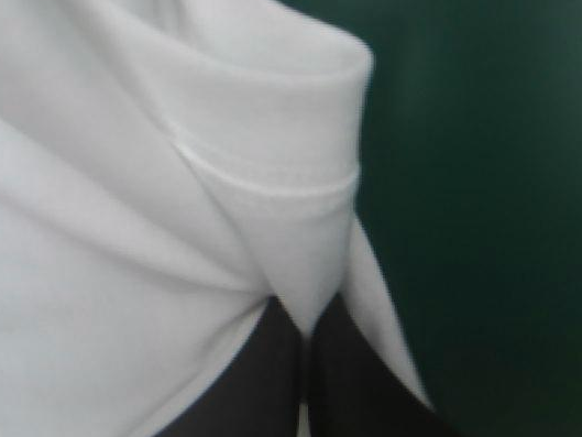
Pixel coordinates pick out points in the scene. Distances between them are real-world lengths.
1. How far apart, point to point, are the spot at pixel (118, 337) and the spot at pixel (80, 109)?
roughly 5 cm
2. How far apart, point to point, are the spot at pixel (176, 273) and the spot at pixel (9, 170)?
roughly 4 cm
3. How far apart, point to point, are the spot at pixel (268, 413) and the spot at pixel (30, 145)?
roughly 8 cm
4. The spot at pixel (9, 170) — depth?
It's roughly 12 cm from the lens.
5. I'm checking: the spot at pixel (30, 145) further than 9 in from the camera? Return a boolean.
False
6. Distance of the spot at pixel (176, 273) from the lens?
Its depth is about 12 cm.
